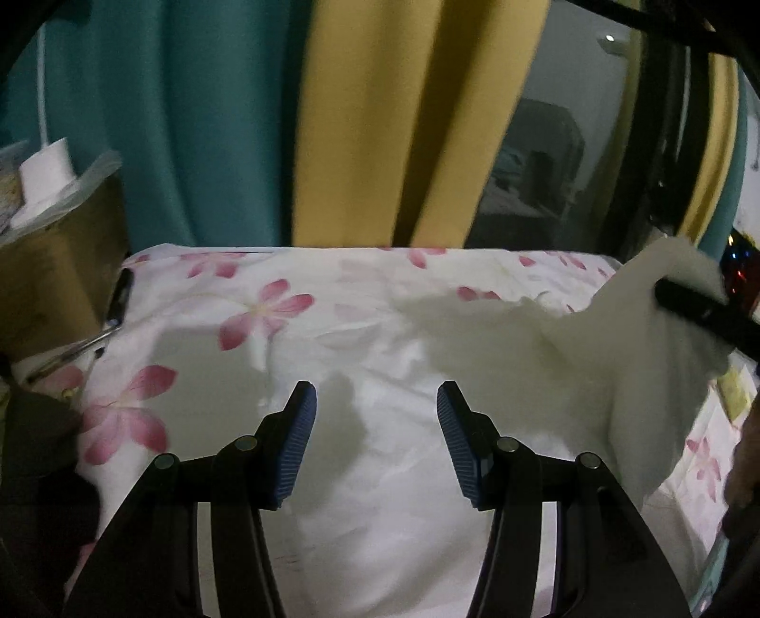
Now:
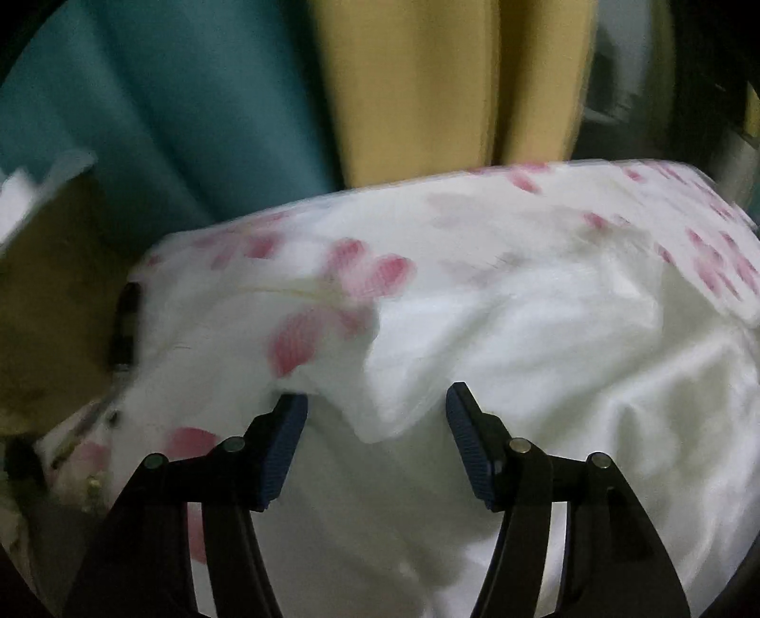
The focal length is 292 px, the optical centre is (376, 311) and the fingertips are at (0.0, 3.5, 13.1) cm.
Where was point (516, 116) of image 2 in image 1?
[426, 208]
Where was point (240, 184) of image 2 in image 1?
[218, 216]
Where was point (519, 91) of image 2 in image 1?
[428, 193]
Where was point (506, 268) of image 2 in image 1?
[380, 315]
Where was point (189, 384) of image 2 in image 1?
[159, 344]
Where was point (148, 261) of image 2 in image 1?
[142, 257]
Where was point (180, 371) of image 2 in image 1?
[154, 335]
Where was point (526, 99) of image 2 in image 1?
[435, 198]
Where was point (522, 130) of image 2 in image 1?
[430, 219]
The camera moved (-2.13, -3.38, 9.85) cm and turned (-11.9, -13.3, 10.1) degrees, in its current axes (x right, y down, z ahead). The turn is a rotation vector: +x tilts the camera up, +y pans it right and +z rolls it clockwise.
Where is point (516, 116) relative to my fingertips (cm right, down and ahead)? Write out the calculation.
Same point in image 1: (426, 208)
Lens distortion: too large to triangulate
Depth by eye ≈ 20.0 cm
Right of the camera ≈ 12.9 cm
Down from the camera ≈ -18.0 cm
Offset = (right, down, depth) − fingertips = (12.9, -18.0, 20.0) − (0.0, 3.5, 13.1) = (12.9, -21.5, 6.9) cm
Between the fingers? no
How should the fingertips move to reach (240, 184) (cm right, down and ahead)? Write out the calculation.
Same point in image 1: (218, 216)
Lens distortion: too large to triangulate
Depth by eye ≈ 20.7 cm
Right of the camera ≈ -11.4 cm
Down from the camera ≈ -10.6 cm
Offset = (right, down, depth) − fingertips = (-11.4, -10.6, 20.7) − (0.0, 3.5, 13.1) = (-11.4, -14.1, 7.6) cm
Between the fingers? no
